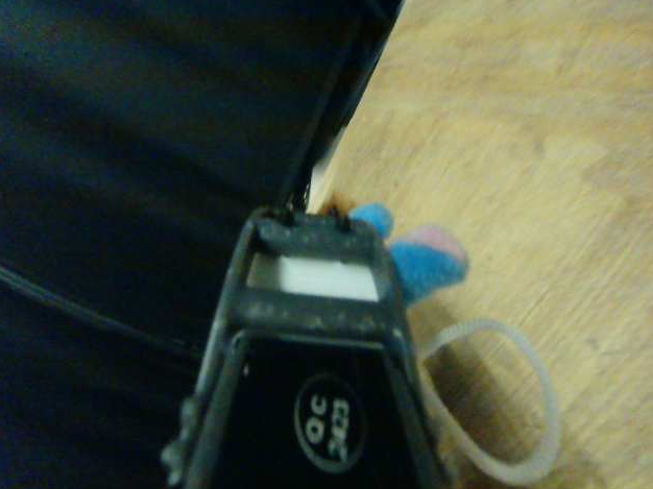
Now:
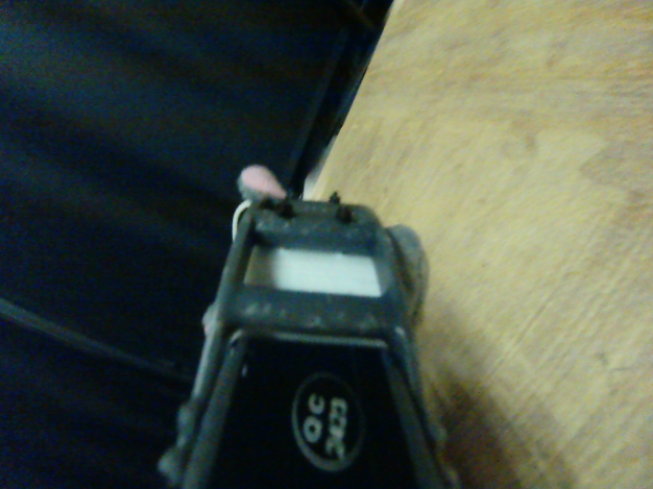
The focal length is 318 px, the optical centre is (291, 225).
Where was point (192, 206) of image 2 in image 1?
[203, 192]
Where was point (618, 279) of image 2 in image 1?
[611, 275]
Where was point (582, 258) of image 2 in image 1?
[580, 254]
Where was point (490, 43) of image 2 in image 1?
[504, 45]
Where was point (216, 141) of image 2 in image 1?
[227, 128]
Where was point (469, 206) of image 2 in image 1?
[478, 203]
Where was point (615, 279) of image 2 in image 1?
[609, 275]
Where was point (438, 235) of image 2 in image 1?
[447, 228]
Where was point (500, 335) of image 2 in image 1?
[502, 321]
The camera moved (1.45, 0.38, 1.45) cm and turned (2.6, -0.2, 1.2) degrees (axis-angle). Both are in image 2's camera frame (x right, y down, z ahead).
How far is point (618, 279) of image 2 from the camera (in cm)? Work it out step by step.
Same point in image 1: (611, 275)
Lens distortion: too large to triangulate
Estimated depth: about 11.9 cm
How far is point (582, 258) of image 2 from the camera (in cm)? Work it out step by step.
Same point in image 1: (580, 254)
Lens distortion: too large to triangulate
Estimated depth: about 13.4 cm
